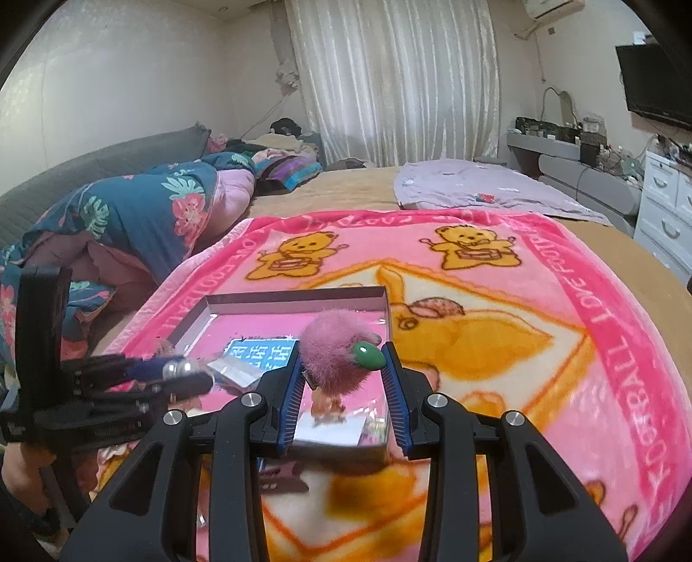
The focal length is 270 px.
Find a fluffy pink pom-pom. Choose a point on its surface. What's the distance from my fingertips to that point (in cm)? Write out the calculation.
Where the fingertips would meet: pixel (345, 357), depth ~ 12.9 cm
Fluffy pink pom-pom: pixel (328, 340), depth ~ 11.7 cm
Ahead = object depth - fingertip depth = 11.7 - 12.9 = -1.2 cm
Right of the fingertips ~ -0.8 cm
Down from the fingertips ~ -1.1 cm
Straight-line distance = sqrt(ahead**2 + right**2 + down**2) = sqrt((-1.2)**2 + (-0.8)**2 + (-1.1)**2) = 1.8 cm
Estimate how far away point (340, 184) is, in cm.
121.2
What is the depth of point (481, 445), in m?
0.064
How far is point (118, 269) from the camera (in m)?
0.478
